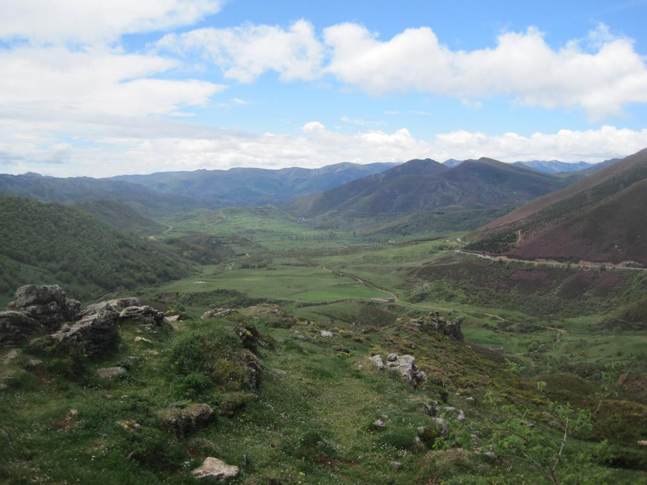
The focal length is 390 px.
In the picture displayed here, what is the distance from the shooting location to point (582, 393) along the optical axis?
54531 millimetres

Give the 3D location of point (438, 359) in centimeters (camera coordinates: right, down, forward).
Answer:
(1671, 1698, 5622)

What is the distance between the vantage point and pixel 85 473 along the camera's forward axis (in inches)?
581

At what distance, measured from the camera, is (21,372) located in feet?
69.3

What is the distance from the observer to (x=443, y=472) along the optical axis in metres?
19.7

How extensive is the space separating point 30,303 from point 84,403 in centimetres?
1509

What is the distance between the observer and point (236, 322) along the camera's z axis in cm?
4416

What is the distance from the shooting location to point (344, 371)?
3862cm

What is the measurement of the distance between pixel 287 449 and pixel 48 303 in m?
23.4

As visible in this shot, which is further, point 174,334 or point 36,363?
point 174,334

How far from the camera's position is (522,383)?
2181 inches

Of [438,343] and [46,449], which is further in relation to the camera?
[438,343]

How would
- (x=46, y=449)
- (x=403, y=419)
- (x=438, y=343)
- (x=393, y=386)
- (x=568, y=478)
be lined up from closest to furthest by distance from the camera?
(x=568, y=478), (x=46, y=449), (x=403, y=419), (x=393, y=386), (x=438, y=343)

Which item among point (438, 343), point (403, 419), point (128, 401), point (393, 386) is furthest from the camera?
point (438, 343)

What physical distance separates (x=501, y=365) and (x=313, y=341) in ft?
126

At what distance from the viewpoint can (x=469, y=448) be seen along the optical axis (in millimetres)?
23375

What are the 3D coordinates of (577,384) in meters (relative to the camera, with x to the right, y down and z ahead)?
(37.46, 20.99, 57.16)

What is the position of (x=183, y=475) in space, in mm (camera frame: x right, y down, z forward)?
(-5861, 9751, 16250)

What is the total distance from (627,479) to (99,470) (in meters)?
27.7

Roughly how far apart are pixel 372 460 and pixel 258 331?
82.0ft

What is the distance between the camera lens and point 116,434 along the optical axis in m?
17.3

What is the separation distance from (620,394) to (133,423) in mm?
66979

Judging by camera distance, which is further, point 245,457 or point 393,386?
point 393,386
